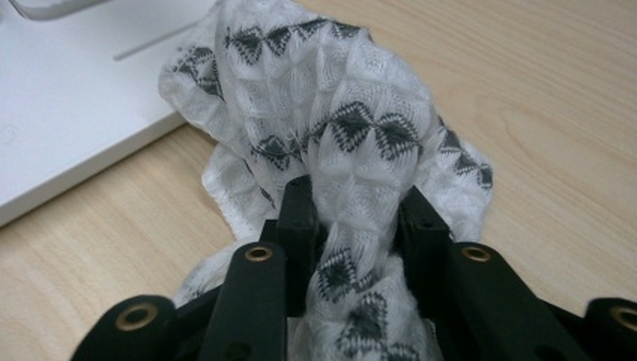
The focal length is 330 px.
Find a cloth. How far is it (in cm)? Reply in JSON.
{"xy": [310, 104], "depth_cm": 8.6}
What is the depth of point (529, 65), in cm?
17.9
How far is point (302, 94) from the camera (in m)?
0.087
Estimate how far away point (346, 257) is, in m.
0.072
